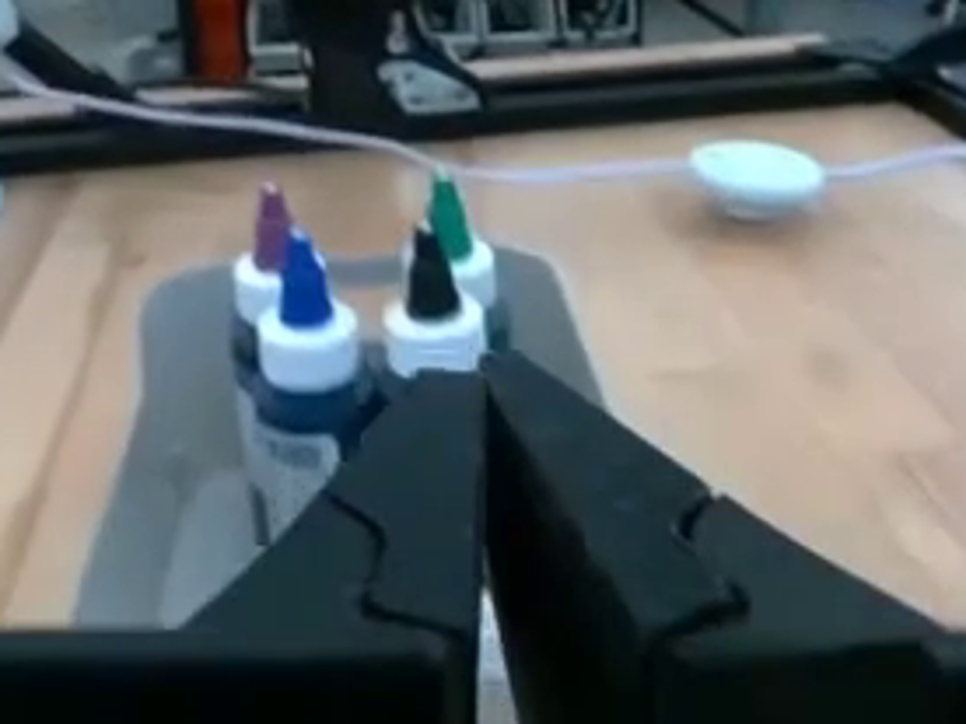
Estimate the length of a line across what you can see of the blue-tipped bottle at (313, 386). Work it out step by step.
Physical size: about 2.9 cm
Edge pixels: (263, 383), (371, 390)
Size in pixels = sqrt((371 - 263)^2 + (390 - 383)^2) = 108 px
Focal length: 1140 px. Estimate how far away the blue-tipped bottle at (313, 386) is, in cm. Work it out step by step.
Distance = focal length * physical size / size in pixels = 1140 * 2.9 / 108 = 30.6 cm
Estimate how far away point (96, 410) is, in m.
0.462
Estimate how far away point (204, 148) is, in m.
0.737
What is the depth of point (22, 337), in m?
0.525
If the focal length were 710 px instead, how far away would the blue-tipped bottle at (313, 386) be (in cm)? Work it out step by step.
Distance = focal length * physical size / size in pixels = 710 * 2.9 / 108 = 19.1 cm
